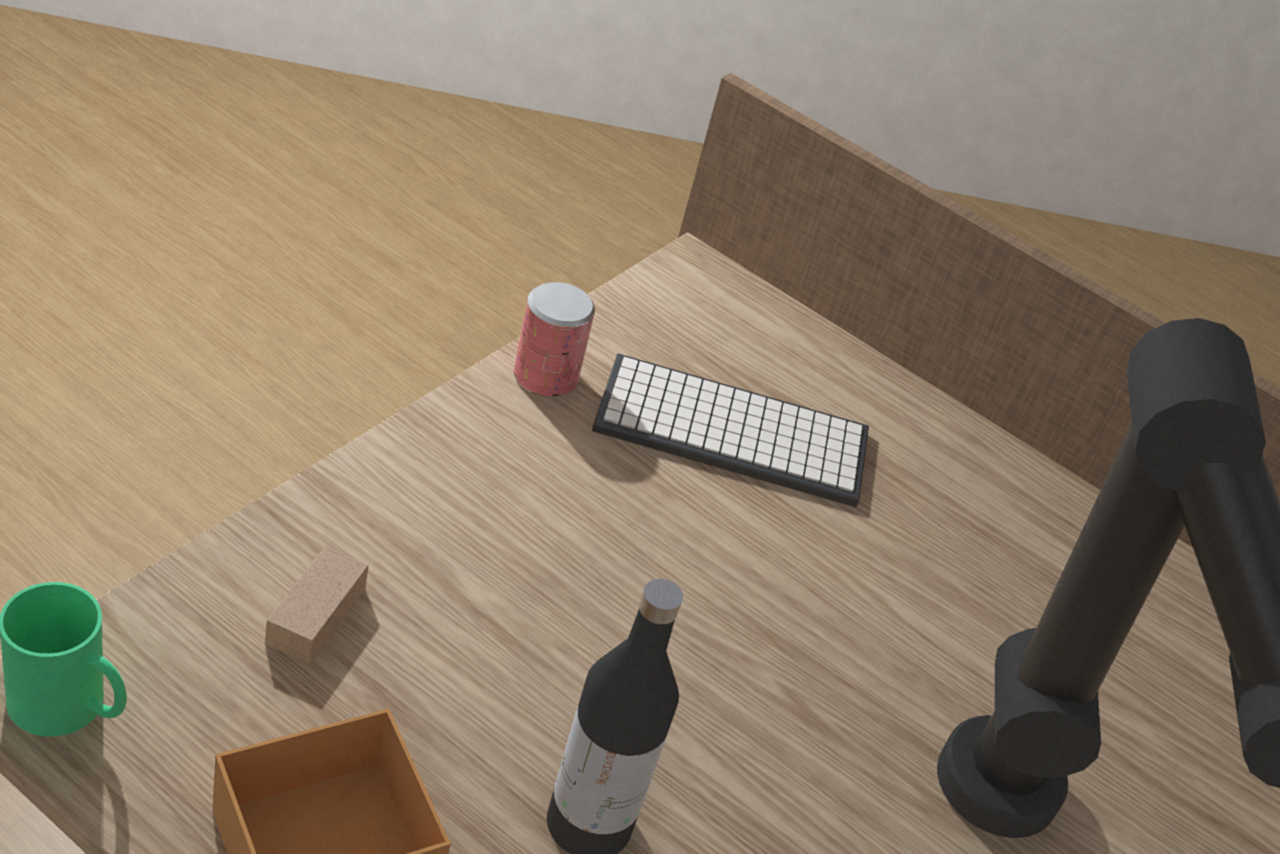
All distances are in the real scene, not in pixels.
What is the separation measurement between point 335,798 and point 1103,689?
2.563 ft

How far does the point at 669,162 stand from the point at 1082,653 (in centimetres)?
248.7

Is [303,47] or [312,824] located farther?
[303,47]

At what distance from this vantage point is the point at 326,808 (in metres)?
1.366

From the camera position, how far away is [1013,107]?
12.120 feet

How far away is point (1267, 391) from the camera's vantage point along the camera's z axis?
1706mm

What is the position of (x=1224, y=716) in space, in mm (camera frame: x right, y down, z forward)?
(596, 295, 1662)

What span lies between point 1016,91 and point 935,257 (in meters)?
1.938

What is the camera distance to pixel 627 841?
55.02 inches

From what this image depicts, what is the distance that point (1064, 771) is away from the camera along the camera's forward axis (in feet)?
4.696

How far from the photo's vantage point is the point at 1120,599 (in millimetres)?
1309

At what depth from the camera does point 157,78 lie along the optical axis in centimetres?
352.1

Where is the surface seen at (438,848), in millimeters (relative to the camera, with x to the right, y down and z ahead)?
(-158, 330, 1274)

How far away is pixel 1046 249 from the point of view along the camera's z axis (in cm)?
375.2

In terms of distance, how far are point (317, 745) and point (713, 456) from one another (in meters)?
0.596

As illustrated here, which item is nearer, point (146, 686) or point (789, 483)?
point (146, 686)

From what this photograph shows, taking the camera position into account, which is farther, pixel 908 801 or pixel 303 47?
pixel 303 47
